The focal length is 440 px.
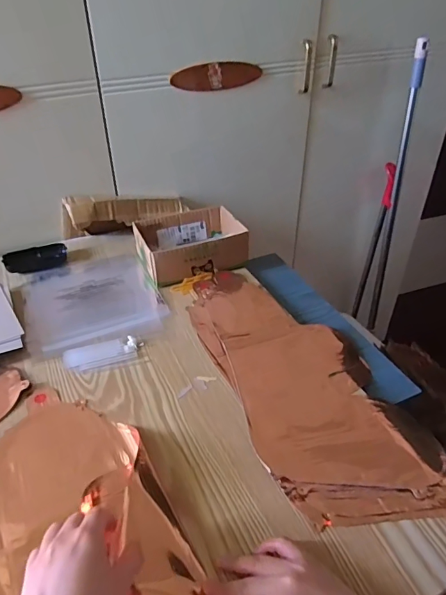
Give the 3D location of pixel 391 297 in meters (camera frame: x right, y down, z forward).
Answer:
(0.607, 0.001, 1.599)

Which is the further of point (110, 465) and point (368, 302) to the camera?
point (368, 302)

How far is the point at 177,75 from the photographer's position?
0.852 metres

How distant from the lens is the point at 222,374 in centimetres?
61.8

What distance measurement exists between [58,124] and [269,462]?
701 millimetres

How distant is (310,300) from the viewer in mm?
787

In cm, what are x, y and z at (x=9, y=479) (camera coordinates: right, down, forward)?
(-24.1, 20.5, 49.9)

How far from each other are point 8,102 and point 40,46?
109 mm

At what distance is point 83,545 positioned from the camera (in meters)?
0.346

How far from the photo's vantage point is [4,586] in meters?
0.409

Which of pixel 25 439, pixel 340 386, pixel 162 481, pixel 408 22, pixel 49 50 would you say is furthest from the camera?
pixel 408 22

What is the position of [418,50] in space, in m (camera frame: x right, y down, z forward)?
(0.441, -0.557, 0.998)

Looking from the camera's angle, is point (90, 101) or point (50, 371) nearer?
point (50, 371)

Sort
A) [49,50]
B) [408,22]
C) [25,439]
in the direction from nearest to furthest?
[25,439] < [49,50] < [408,22]

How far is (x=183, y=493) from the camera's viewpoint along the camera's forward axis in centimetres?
48.2

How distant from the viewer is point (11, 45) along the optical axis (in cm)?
72.4

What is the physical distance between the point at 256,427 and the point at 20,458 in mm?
282

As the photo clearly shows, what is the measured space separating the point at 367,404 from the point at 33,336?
496 mm

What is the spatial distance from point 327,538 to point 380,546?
0.053m

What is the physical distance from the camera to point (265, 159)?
1.078 metres

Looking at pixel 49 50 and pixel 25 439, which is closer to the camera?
pixel 25 439

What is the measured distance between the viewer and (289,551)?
16.05 inches

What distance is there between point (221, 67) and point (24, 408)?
717 millimetres
